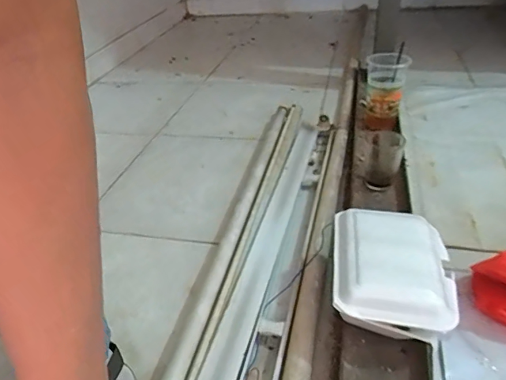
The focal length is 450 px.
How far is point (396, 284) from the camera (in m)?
0.52
